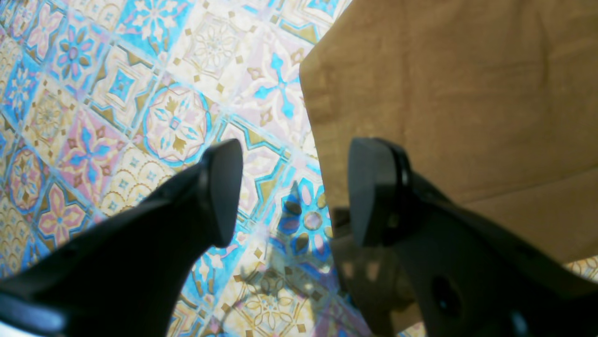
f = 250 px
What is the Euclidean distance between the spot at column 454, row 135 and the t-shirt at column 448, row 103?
Approx. 2.6 cm

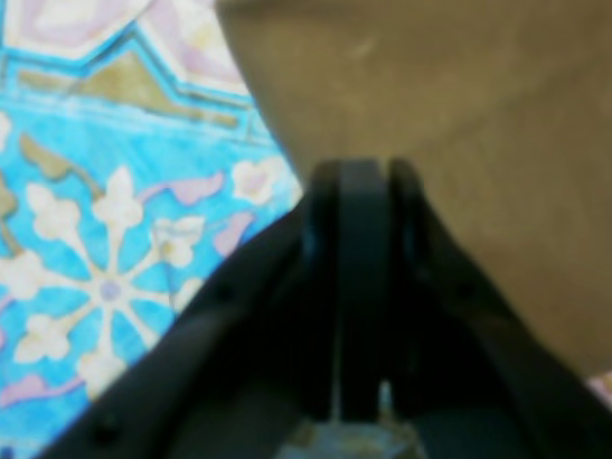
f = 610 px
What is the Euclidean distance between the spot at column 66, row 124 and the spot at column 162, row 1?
Approx. 4.1 cm

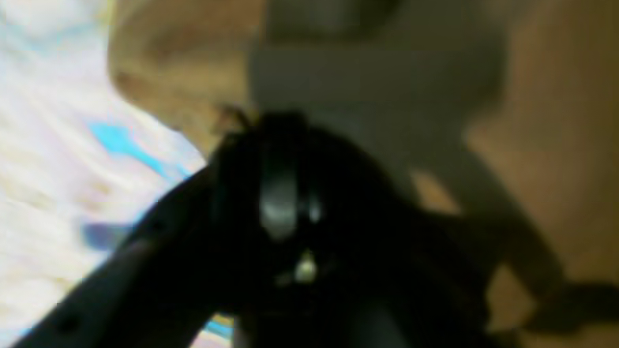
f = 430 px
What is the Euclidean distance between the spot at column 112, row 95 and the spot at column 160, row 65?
Approx. 3.1 cm

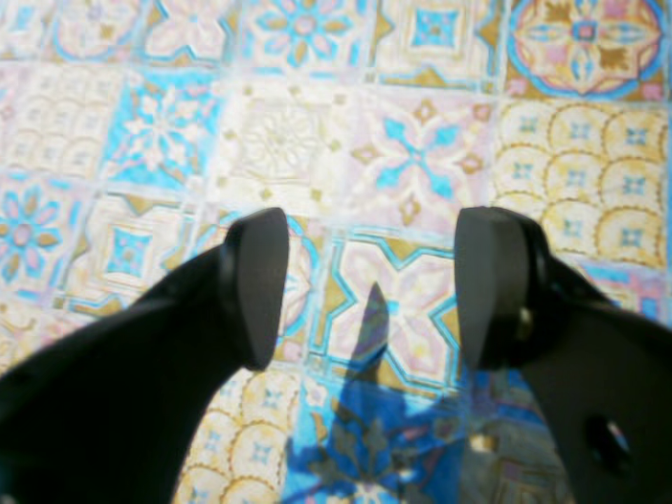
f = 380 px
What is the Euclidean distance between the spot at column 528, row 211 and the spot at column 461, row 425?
Approx. 11.9 cm

